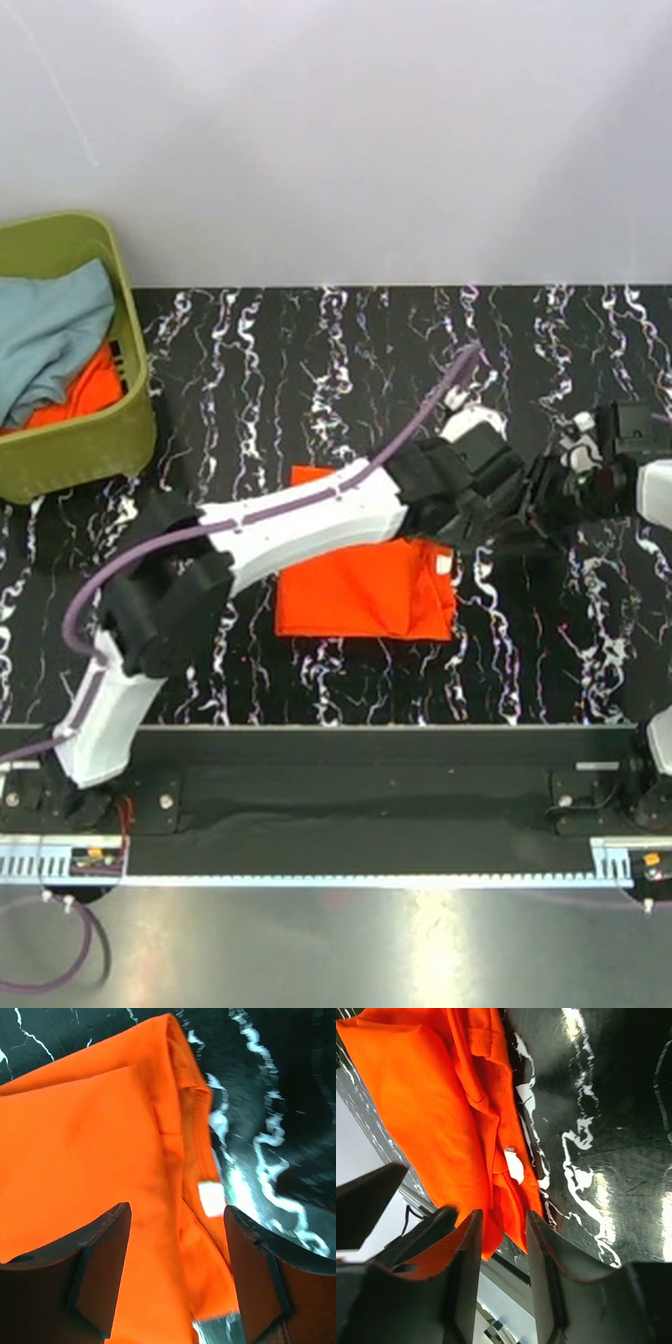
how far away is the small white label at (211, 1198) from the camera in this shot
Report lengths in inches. 8 in
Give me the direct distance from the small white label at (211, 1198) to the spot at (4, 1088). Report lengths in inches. 7 in
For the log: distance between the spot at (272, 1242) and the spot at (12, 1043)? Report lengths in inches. 9 in
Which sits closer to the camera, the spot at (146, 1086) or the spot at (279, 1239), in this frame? the spot at (279, 1239)
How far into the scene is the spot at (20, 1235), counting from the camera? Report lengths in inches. 8 in
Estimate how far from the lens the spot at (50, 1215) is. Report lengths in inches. 8 in
